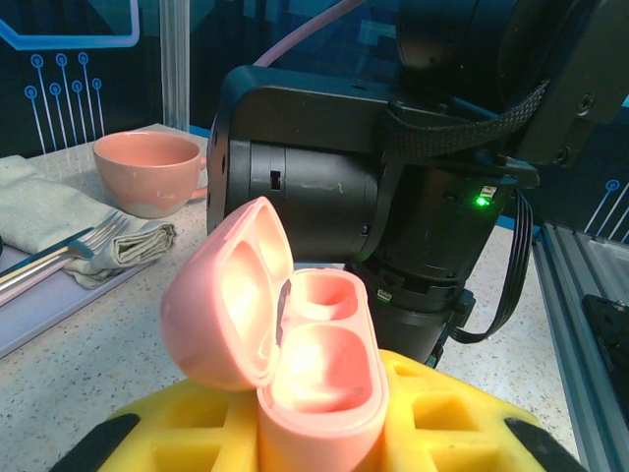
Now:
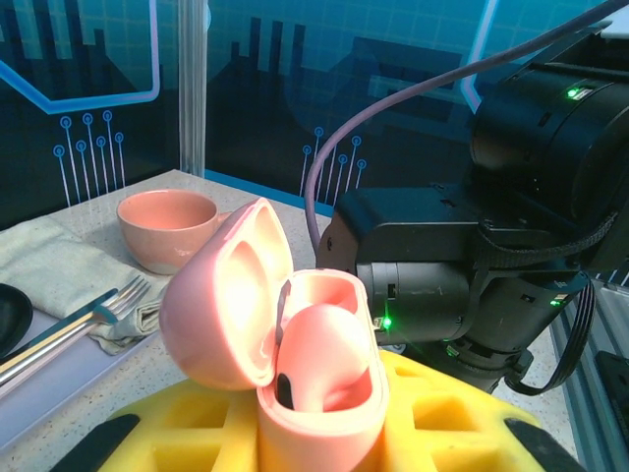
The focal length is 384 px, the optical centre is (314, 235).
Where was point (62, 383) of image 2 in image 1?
[34, 313]
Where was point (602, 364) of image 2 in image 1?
[589, 306]
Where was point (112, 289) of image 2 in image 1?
[89, 227]
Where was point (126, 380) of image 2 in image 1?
[103, 312]
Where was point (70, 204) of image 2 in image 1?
[45, 151]
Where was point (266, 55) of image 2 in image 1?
[252, 0]
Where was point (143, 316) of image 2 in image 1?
[121, 248]
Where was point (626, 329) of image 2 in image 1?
[612, 277]
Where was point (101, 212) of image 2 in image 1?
[79, 160]
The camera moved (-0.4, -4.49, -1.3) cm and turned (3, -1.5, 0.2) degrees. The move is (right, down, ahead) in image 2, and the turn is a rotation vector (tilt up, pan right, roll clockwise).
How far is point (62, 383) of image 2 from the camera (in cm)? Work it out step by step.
Match in image 1: (34, 313)
Lens distortion: small
With the camera's turn undone = (34, 313) rotated by (-3, 1.5, -0.2) degrees = (46, 333)
Shift in y = 333 - 383 = -50 px
Pixels from centre = 333 - 235 = 98 px
Depth = (focal length * move down - pixels from centre * move ahead) / shift = (384 * (-4.49) - 98 * (-1.3)) / (-50) = (-1724.16 - (-127.4)) / (-50) = -1596.76 / (-50) = 31.9 cm
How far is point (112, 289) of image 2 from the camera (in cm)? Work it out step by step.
Match in image 1: (89, 227)
Lens distortion: small
With the camera's turn undone = (89, 227) rotated by (-3, 1.5, -0.2) degrees = (102, 248)
Shift in y = 248 - 289 = -41 px
Pixels from centre = 248 - 235 = 13 px
Depth = (focal length * move down - pixels from centre * move ahead) / shift = (384 * (-4.49) - 13 * (-1.3)) / (-41) = (-1724.16 - (-16.9)) / (-41) = -1707.26 / (-41) = 41.6 cm
